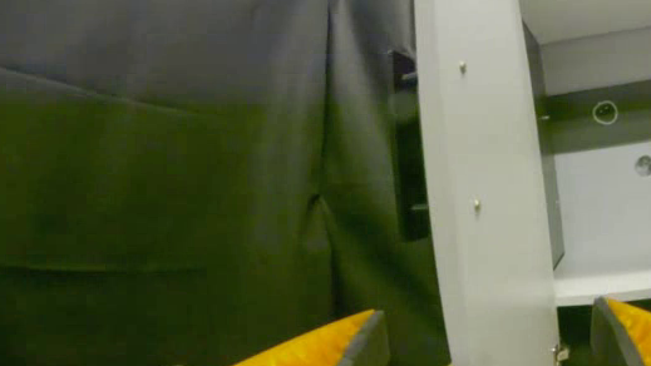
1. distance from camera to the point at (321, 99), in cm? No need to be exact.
129
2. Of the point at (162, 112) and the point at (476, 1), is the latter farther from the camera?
no
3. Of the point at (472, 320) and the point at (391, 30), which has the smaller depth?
point at (472, 320)
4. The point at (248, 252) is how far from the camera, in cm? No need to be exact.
104
